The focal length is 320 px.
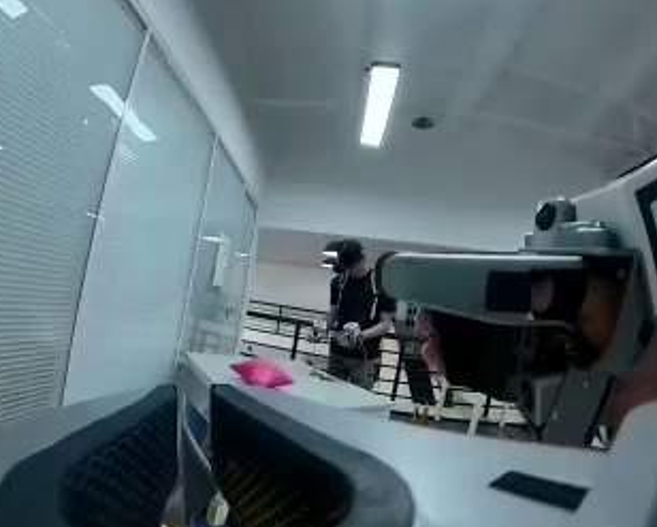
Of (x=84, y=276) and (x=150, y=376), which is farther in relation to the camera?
(x=150, y=376)

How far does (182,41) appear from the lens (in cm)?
155.5

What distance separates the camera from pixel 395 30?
9.682 feet

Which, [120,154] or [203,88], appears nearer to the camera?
[120,154]

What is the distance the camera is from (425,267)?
0.195 metres

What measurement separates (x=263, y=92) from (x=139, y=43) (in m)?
2.795

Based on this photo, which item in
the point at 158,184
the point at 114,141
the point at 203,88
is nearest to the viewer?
the point at 114,141

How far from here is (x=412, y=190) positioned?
4.916 metres

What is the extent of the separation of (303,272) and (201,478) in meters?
5.715

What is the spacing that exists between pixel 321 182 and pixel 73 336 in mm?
4119

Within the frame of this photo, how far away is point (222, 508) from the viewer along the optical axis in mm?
1029

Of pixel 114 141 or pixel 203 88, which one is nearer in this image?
pixel 114 141

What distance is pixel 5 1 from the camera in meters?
0.416

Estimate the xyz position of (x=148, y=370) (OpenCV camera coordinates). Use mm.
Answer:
(-1028, 682, 1685)

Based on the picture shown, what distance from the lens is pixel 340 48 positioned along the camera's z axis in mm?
3118

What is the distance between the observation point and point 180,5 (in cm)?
145.8

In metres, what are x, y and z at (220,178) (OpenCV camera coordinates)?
(-0.887, -0.739, 2.593)

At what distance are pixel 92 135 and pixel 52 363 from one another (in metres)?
0.949

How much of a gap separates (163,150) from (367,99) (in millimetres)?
1915

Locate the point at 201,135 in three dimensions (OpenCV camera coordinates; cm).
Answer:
(-86.6, -94.0, 209.0)

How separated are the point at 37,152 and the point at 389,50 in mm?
3549

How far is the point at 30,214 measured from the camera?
0.715m

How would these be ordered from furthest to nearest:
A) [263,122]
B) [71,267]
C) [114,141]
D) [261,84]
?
[263,122]
[261,84]
[114,141]
[71,267]
